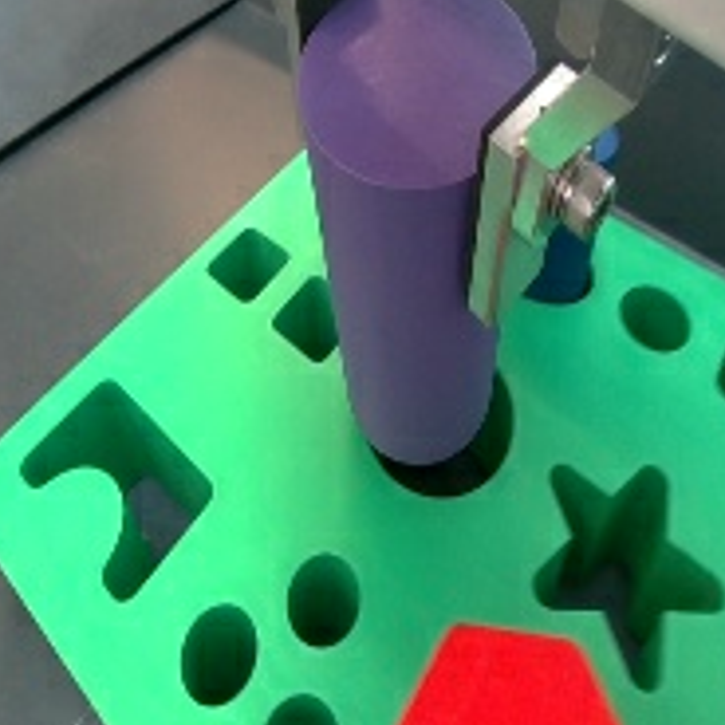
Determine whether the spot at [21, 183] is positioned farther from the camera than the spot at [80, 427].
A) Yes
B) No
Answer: A) Yes
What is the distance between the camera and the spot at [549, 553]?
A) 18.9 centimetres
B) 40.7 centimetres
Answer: A) 18.9 centimetres
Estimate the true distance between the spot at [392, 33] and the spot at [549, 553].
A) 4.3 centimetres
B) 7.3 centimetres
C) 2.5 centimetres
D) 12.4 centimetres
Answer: D) 12.4 centimetres
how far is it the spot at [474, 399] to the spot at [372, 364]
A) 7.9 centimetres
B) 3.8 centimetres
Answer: B) 3.8 centimetres
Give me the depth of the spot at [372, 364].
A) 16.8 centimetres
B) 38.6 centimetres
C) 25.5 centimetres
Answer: A) 16.8 centimetres
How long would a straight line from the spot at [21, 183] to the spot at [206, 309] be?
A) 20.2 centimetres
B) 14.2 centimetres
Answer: A) 20.2 centimetres
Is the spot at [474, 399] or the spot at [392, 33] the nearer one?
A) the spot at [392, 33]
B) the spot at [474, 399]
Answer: A) the spot at [392, 33]
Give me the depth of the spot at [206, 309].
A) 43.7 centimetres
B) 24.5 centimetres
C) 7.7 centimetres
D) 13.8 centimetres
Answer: B) 24.5 centimetres
